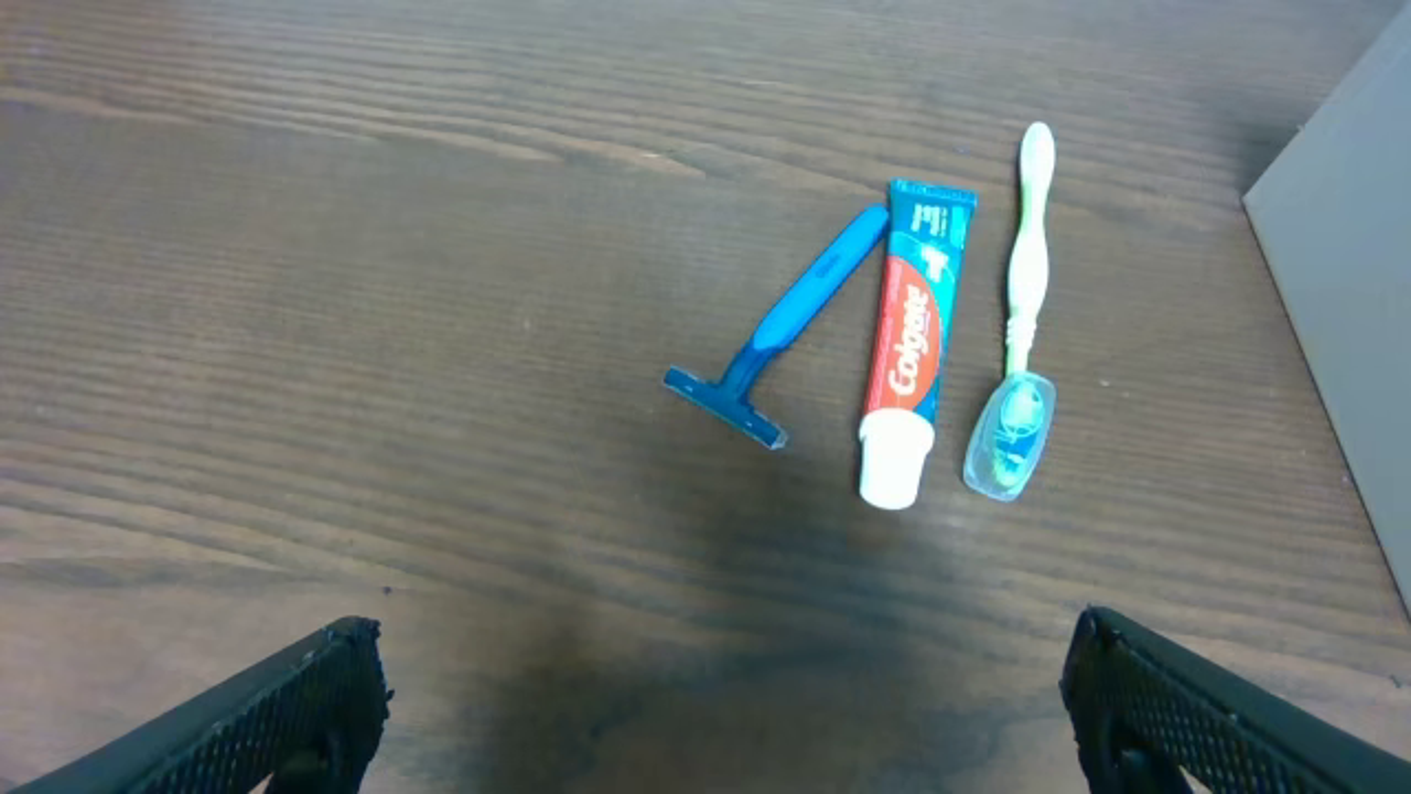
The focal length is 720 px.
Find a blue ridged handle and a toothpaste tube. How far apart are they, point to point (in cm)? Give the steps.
Blue ridged handle: pixel (801, 305), depth ≈ 23.7 cm
Toothpaste tube: pixel (933, 210), depth ≈ 27.4 cm
Gap in the image plane ≈ 6.9 cm
Depth gap = 27.4 - 23.7 = 3.7 cm
Total distance = √(gap in the image plane² + depth gap²) = √(6.9² + 3.7²) = 7.8 cm
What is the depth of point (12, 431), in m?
0.219
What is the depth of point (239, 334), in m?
0.243
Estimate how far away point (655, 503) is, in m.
0.214
